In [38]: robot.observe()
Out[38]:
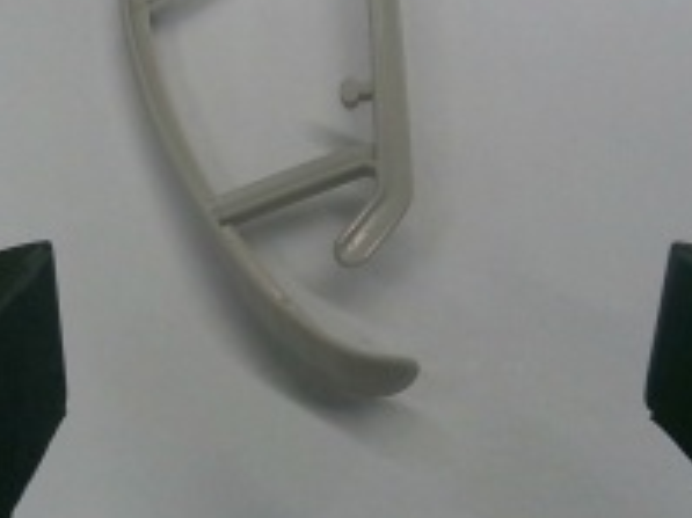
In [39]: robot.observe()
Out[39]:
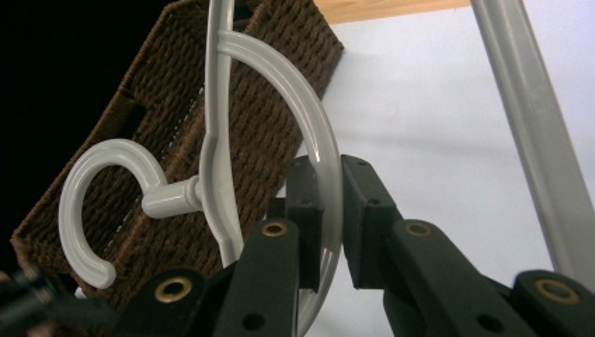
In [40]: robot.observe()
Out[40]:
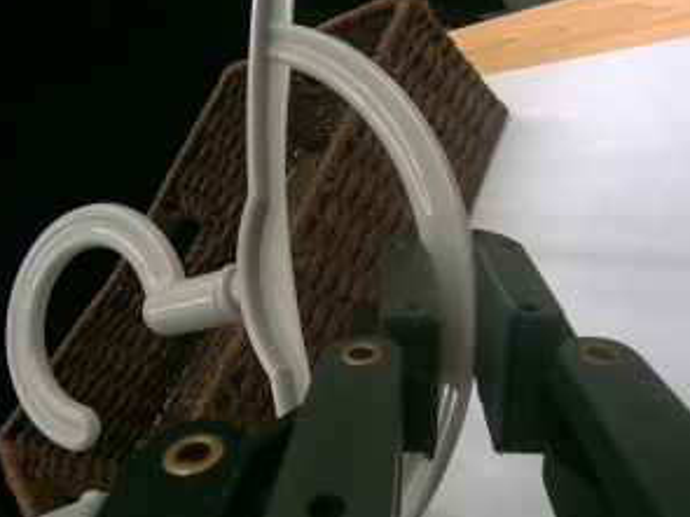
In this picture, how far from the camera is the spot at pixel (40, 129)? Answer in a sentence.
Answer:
The camera is separated from the spot at pixel (40, 129) by 36.6 inches.
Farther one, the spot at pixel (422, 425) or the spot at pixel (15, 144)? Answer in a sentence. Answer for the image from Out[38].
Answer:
Seen from the camera, of the spot at pixel (422, 425) and the spot at pixel (15, 144) the further one is the spot at pixel (15, 144).
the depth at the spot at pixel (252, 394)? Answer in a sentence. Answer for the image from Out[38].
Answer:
Measured from the camera, the spot at pixel (252, 394) is 7.9 inches away.
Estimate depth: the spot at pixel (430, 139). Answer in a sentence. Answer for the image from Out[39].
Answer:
By my estimate, the spot at pixel (430, 139) is 10.3 inches from the camera.
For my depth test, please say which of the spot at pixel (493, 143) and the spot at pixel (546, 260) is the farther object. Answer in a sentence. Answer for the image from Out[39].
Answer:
As for the spot at pixel (493, 143) and the spot at pixel (546, 260), the farther away is the spot at pixel (493, 143).
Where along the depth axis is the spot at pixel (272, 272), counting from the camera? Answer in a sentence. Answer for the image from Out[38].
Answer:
In camera coordinates, the spot at pixel (272, 272) has a depth of 8.7 inches.
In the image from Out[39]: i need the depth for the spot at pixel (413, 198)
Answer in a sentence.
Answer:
The spot at pixel (413, 198) sits 9.8 inches from the camera.
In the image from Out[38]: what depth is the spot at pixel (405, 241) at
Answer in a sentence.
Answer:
The spot at pixel (405, 241) sits 8.9 inches from the camera.
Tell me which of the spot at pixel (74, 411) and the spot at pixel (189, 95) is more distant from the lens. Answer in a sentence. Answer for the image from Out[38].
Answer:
In terms of distance to the camera, between the spot at pixel (74, 411) and the spot at pixel (189, 95) the larger belongs to the spot at pixel (189, 95).
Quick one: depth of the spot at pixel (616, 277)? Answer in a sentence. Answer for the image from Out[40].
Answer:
The spot at pixel (616, 277) lies at roughly 10.1 inches from the camera.
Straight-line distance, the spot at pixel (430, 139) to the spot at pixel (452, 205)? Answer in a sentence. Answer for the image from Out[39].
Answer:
Measured point to point, the spot at pixel (430, 139) and the spot at pixel (452, 205) are 2.4 inches apart.
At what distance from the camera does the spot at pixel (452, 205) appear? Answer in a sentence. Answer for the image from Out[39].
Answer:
The camera sees the spot at pixel (452, 205) at a depth of 9.0 inches.
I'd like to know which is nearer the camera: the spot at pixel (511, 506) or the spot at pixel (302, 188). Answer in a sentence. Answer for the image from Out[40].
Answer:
Between the spot at pixel (511, 506) and the spot at pixel (302, 188), the lens is nearest to the spot at pixel (511, 506).
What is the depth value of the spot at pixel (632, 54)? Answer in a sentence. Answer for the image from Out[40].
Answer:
Looking through the camera, the spot at pixel (632, 54) is about 12.5 inches away.
